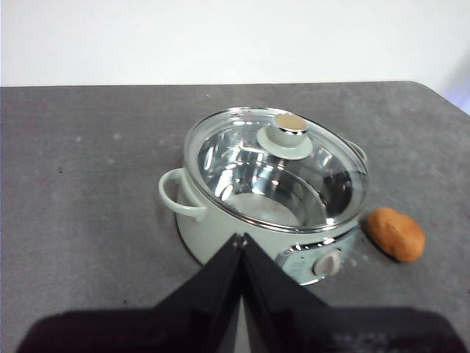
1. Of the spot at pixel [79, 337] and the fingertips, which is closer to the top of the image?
The fingertips.
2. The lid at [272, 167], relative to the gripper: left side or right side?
Right.
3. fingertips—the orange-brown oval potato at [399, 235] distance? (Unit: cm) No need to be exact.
43 centimeters.
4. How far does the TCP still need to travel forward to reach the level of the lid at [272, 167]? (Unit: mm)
386 millimeters.
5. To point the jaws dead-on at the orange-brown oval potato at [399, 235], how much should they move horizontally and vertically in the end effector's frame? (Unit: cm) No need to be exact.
Right: 23 centimeters, down: 18 centimeters.
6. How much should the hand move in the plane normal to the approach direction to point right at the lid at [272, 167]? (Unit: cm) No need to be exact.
Right: 5 centimeters, down: 10 centimeters.
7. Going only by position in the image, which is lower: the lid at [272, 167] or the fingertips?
The fingertips.
